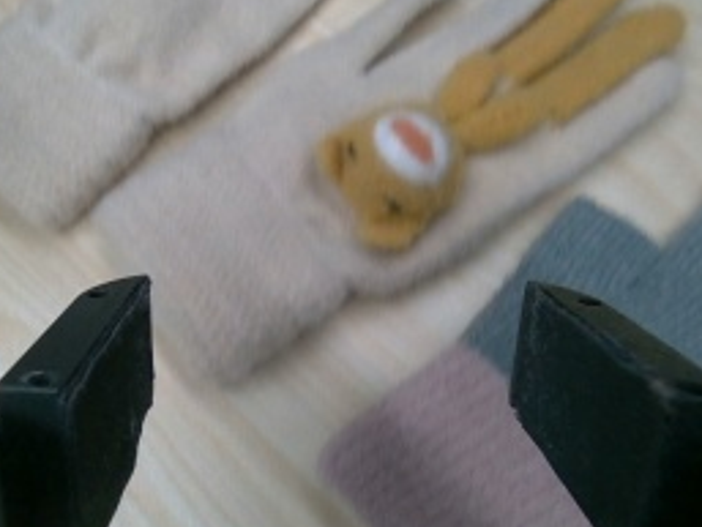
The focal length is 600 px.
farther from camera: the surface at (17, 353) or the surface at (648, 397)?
the surface at (17, 353)

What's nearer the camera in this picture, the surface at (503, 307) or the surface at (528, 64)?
the surface at (503, 307)

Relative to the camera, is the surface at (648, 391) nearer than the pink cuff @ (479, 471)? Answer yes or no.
yes

